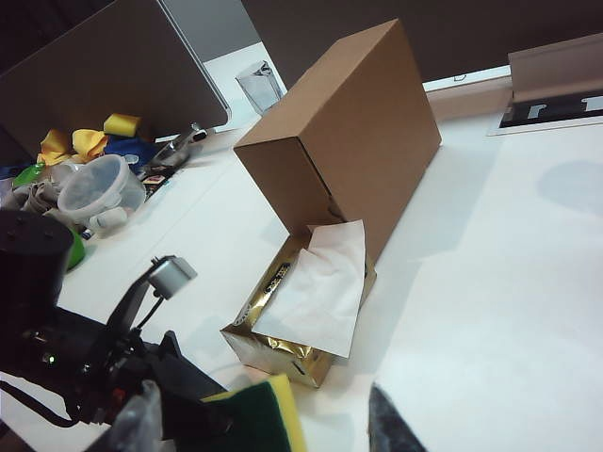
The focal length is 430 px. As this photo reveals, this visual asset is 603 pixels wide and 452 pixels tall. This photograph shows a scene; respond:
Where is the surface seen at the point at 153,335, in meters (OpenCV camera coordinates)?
(-0.198, 0.143, 0.553)

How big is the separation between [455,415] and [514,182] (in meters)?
0.27

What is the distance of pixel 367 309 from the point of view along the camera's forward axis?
425mm

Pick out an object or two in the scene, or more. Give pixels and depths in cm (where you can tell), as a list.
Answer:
- sponge (274, 414)
- gold tissue pack (293, 330): 37.0 cm
- plastic tub (99, 188): 92.6 cm
- brown cardboard box (349, 141): 41.9 cm

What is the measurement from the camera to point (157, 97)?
102.0cm

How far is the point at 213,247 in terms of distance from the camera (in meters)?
0.66

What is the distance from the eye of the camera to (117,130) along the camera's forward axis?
1.10m

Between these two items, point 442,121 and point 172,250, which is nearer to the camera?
point 442,121

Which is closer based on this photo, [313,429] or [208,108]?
[313,429]

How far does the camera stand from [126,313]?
1.051 ft

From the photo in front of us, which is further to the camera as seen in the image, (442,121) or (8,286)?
(442,121)

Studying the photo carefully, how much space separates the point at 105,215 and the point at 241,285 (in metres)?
0.47

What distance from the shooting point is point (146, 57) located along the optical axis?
95.0cm

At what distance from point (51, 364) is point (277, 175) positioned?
24.2cm

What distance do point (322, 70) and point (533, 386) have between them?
0.36 meters

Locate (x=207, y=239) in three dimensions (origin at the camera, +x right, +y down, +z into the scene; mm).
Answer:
(-158, 24, 683)

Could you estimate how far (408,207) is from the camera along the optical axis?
51.5 centimetres

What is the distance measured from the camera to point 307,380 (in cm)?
37.7
